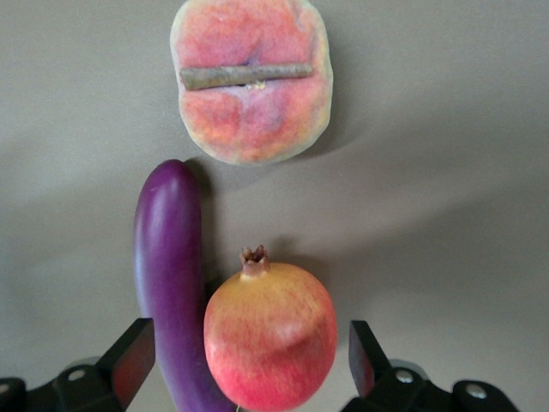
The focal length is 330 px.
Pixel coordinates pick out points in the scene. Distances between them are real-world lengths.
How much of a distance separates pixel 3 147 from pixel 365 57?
246mm

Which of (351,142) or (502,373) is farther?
(502,373)

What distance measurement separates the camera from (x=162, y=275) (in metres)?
0.188

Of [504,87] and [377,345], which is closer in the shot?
[377,345]

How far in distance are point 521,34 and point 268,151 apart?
0.143 metres

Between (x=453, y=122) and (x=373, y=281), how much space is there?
0.104 metres

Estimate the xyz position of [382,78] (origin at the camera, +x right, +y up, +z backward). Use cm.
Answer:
(5.7, 7.0, -18.0)

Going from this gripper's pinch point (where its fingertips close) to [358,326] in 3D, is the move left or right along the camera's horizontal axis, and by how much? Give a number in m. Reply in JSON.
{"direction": "right", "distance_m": 0.045}

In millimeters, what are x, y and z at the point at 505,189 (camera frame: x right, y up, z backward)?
(128, 10, -184)

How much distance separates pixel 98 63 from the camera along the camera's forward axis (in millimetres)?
202

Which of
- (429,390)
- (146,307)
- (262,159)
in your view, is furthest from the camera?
(146,307)

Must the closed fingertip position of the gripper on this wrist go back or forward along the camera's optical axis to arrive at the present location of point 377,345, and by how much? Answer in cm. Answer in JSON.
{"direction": "back", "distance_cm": 3.9}

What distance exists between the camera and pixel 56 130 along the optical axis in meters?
0.218

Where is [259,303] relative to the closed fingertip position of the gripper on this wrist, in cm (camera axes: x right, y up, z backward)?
(0.2, 1.2, -0.2)

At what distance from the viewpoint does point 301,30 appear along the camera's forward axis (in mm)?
127

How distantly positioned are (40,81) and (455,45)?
0.811 ft

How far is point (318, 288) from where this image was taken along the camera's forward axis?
7.13 inches

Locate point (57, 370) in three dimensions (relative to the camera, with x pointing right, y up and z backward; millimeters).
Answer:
(-181, -135, -272)

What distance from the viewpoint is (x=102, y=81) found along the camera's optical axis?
0.205 meters

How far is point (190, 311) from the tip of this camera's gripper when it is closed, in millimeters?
52

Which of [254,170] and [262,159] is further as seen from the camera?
[254,170]

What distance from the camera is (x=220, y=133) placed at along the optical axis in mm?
139

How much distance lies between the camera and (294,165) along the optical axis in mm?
199

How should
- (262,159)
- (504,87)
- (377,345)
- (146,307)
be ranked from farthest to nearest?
(146,307)
(504,87)
(262,159)
(377,345)

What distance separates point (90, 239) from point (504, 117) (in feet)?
0.888

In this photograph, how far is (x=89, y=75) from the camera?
20.5 cm

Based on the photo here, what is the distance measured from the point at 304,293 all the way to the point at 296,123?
8.6cm
